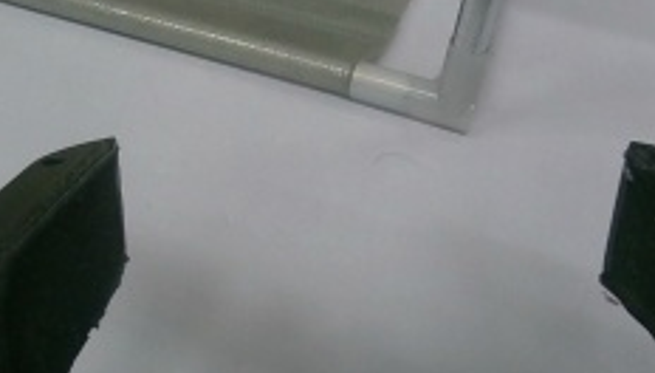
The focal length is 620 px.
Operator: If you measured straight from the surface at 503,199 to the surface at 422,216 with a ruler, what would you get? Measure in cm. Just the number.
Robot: 2.3
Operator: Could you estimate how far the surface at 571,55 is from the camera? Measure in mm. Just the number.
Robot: 206
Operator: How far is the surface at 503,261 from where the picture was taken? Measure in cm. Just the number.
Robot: 14.9
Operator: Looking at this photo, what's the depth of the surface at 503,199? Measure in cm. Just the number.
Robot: 16.2
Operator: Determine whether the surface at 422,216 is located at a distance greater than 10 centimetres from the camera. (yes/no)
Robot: Yes.
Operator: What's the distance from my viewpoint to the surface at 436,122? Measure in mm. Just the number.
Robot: 177
